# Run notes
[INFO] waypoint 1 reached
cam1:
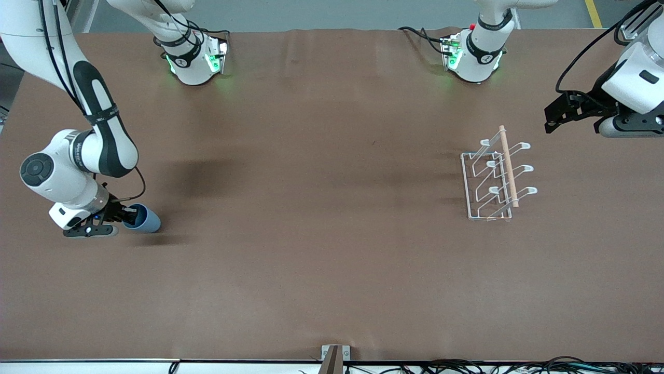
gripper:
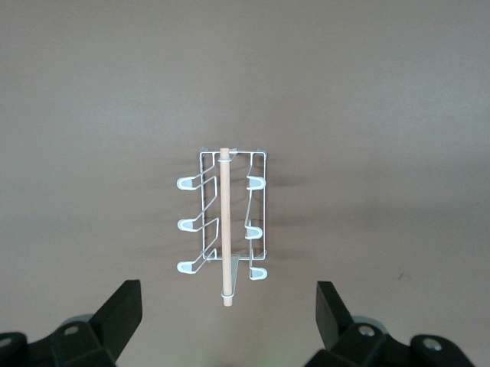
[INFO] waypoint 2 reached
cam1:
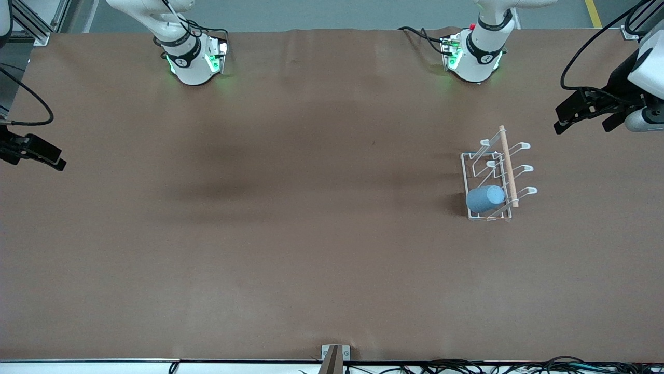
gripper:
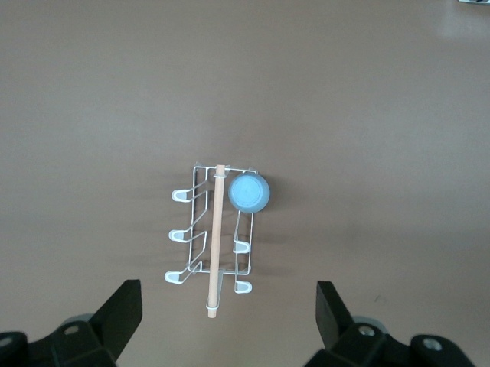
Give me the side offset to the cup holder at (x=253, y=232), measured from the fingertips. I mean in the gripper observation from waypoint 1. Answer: Right by 20 mm
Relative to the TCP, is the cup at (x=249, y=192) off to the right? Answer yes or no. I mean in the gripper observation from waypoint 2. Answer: Yes
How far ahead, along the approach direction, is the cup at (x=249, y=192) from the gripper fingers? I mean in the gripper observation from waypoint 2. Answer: Approximately 320 mm
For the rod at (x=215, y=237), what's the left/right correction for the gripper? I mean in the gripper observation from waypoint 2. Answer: Left by 41 mm
